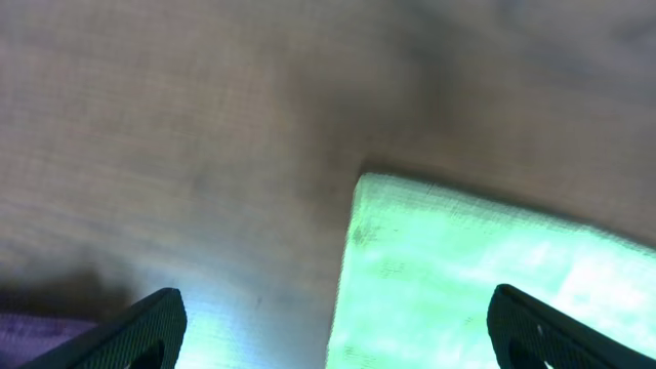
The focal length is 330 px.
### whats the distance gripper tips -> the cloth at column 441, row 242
approx. 0.159m

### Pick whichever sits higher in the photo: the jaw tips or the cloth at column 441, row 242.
the cloth at column 441, row 242

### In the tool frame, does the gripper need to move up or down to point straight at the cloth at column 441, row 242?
down

